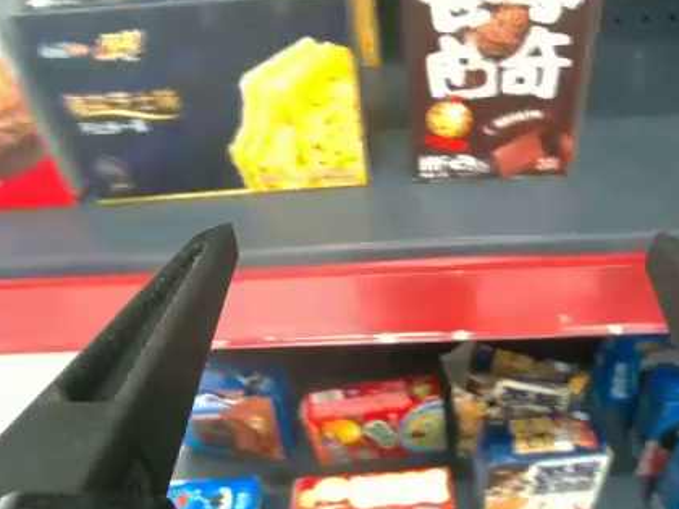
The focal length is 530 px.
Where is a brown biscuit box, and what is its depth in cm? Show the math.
Pixel: (498, 34)
Edges: (411, 79), (587, 79)
Apparent size = 587 - 411 = 176 px
Physical size ≈ 9.0 cm
Distance = focal length × physical size / apparent size = 530 × 9.0 / 176 = 27.1 cm
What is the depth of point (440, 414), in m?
0.61
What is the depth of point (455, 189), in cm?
30.4
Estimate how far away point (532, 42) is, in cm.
25.7
